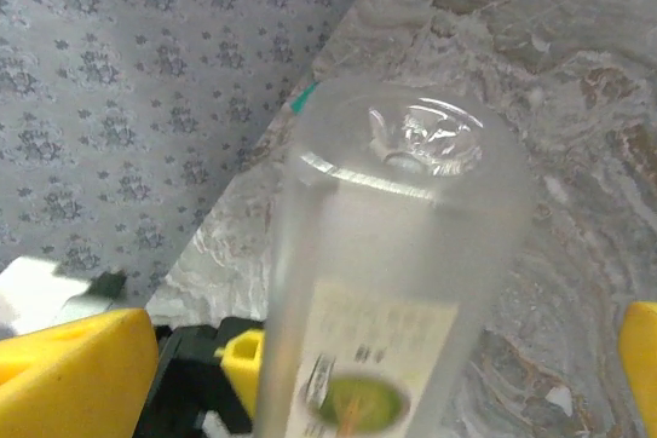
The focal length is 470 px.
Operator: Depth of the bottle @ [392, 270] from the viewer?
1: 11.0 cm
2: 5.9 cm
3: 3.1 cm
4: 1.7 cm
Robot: 1: 11.0 cm
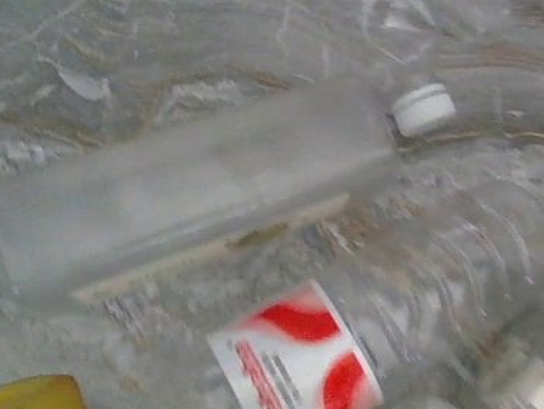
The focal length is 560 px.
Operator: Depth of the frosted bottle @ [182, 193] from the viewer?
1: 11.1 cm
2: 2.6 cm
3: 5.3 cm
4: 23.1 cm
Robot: 4: 23.1 cm
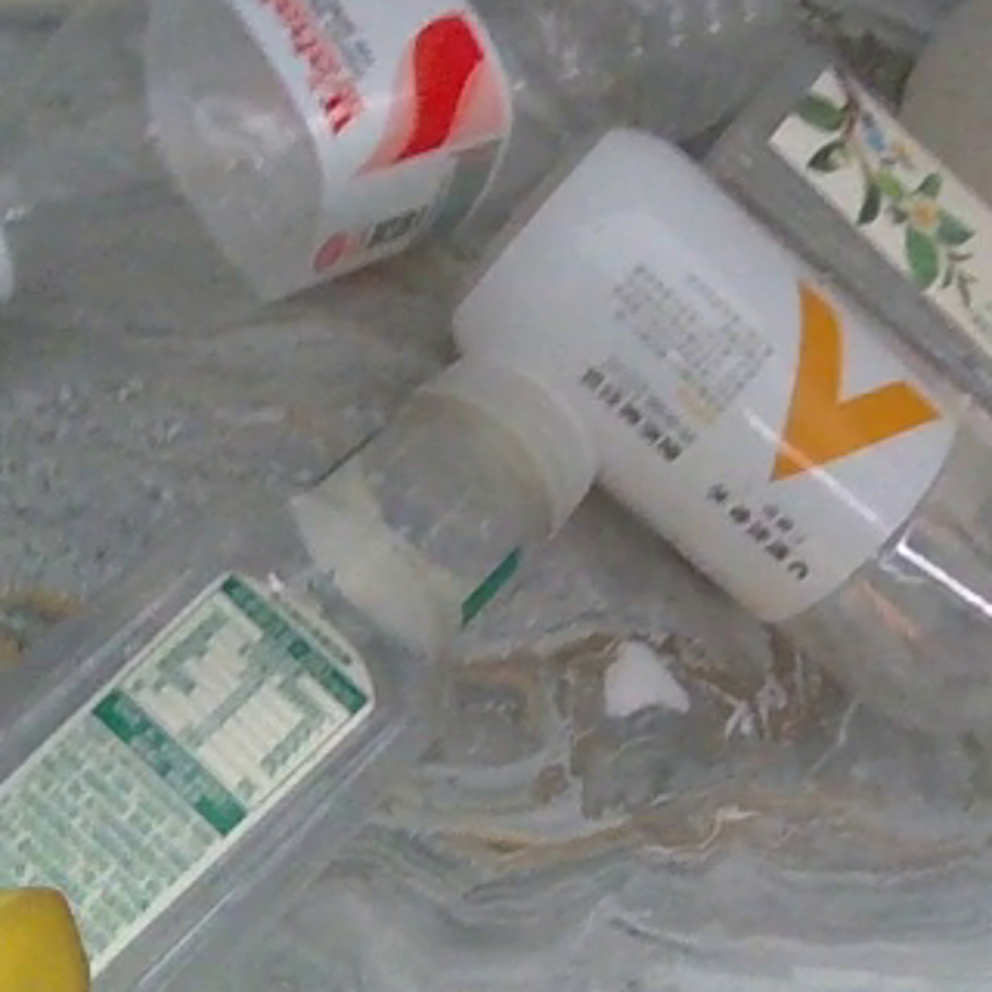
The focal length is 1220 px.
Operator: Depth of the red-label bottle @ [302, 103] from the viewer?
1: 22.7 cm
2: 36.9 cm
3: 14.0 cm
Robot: 1: 22.7 cm
